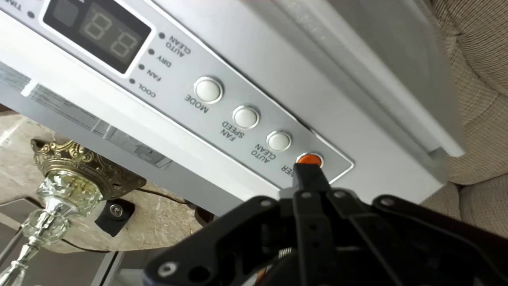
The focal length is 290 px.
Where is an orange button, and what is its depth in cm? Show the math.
Location: (311, 156)
Edges: (298, 157), (322, 160)
Span in pixels = √((322 - 298)² + (160 - 157)²) = 24 px
Real span ≈ 1.6 cm
Depth = focal length × real span / span in pixels = 290 × 1.6 / 24 = 19.3 cm
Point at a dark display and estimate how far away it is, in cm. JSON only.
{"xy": [101, 27], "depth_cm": 14.0}
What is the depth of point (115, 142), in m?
0.25
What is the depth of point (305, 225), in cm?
9.7
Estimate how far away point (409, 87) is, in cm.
17.4
